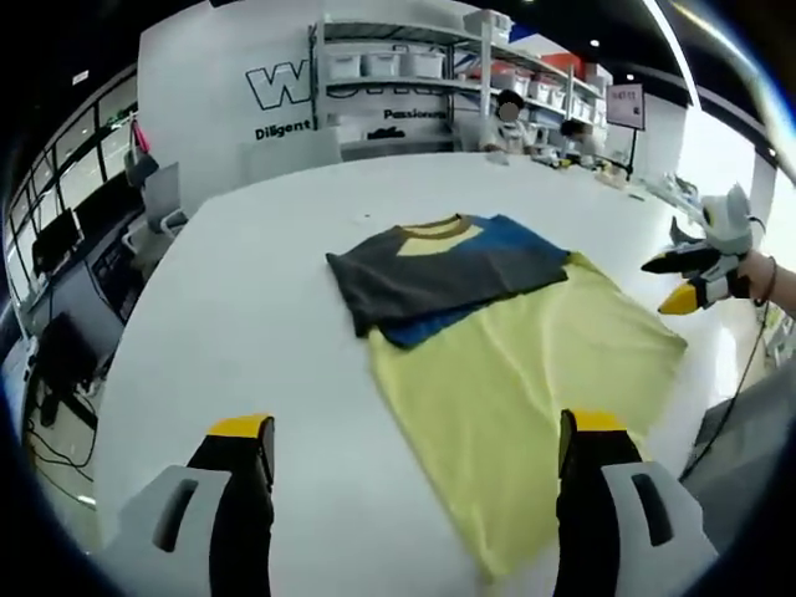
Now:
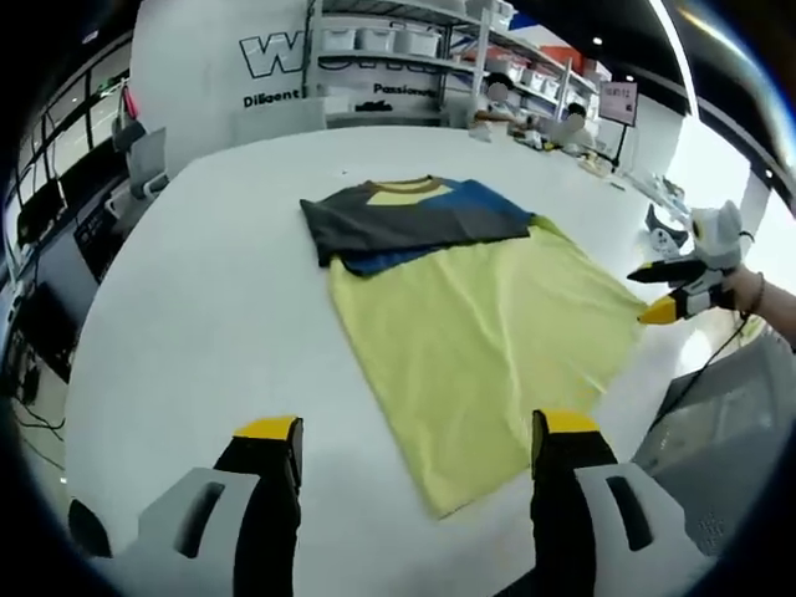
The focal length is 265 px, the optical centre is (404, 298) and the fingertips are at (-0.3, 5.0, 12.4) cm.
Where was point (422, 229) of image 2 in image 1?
[459, 284]
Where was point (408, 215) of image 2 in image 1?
[442, 267]
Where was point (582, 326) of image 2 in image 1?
[624, 376]
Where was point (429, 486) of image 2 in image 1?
[483, 559]
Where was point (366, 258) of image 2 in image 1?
[406, 326]
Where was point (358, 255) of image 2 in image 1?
[398, 323]
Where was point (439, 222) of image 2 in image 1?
[476, 273]
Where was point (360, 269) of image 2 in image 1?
[401, 340]
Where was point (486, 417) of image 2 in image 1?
[535, 483]
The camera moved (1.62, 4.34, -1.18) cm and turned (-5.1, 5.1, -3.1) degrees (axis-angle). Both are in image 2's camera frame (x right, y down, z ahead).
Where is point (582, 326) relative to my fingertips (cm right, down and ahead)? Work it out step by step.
Same point in image 1: (624, 376)
Lens distortion: too large to triangulate
Depth by eye ≈ 23.2 cm
Right of the camera ≈ 18.8 cm
Down from the camera ≈ 2.9 cm
From the fingertips = (right, down, depth) - fingertips = (18.8, 2.9, 23.2) - (-0.3, 5.0, 12.4) = (19.1, -2.1, 10.8) cm
Between the fingers? no
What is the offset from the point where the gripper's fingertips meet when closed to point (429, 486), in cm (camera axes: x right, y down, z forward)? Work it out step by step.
Same point in image 1: (483, 559)
Lens distortion: too large to triangulate
Depth by eye ≈ 13.0 cm
Right of the camera ≈ 1.5 cm
Down from the camera ≈ 11.4 cm
From the fingertips = (right, down, depth) - fingertips = (1.5, 11.4, 13.0) - (-0.3, 5.0, 12.4) = (1.8, 6.4, 0.6) cm
Between the fingers? no
